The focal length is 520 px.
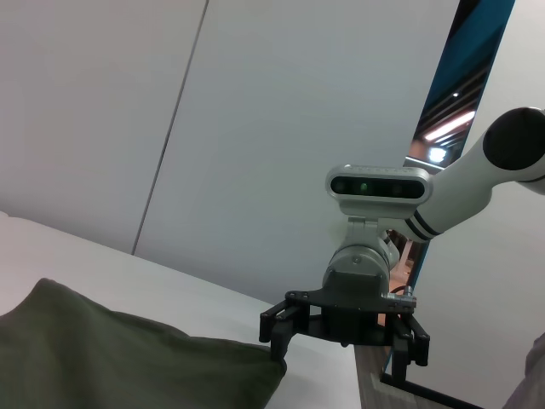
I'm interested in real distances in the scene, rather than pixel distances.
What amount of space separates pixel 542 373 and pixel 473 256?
3.992ft

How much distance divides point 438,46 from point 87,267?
0.629 m

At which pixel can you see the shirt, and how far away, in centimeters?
(111, 359), 34.2 centimeters

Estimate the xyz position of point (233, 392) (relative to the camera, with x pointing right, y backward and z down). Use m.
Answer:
(-0.024, -0.388, 0.137)

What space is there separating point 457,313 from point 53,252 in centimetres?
187.8

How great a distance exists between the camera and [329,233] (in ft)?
2.808

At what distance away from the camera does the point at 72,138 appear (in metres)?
0.880

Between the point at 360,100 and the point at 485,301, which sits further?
the point at 485,301

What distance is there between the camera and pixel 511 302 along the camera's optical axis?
2.176 metres

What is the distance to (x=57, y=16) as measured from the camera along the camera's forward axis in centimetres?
86.8

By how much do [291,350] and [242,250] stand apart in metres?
0.264

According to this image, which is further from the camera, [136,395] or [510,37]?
[510,37]

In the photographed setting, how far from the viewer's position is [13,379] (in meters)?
0.308

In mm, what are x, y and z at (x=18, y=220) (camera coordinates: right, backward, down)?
(-408, -861, 21)

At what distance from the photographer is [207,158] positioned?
33.91 inches

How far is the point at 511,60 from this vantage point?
2.270 meters

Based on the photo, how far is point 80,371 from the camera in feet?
1.058

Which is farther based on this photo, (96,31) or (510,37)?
(510,37)
